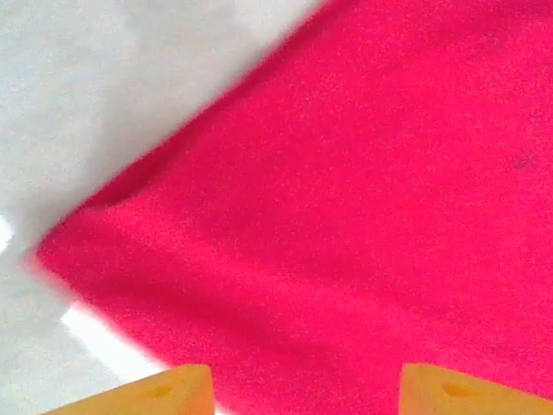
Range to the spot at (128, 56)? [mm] 146 mm.
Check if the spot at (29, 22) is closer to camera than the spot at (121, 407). No.
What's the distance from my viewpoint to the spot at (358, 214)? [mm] 174 mm.
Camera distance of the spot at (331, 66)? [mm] 156 mm.
